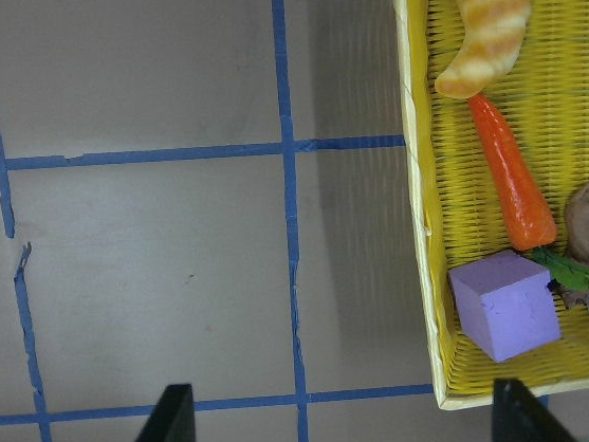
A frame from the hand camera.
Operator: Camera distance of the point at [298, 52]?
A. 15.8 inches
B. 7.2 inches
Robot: A.
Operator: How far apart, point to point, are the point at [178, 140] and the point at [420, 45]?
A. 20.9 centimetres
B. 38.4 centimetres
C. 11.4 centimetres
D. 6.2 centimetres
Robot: A.
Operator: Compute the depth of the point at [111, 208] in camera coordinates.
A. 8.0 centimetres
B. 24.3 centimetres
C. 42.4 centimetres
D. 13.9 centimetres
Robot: C.
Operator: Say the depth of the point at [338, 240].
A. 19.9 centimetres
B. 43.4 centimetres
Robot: B.
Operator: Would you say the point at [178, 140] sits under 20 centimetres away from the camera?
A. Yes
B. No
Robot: B.
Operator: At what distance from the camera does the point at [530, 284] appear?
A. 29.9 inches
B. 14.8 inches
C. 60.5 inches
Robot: B.
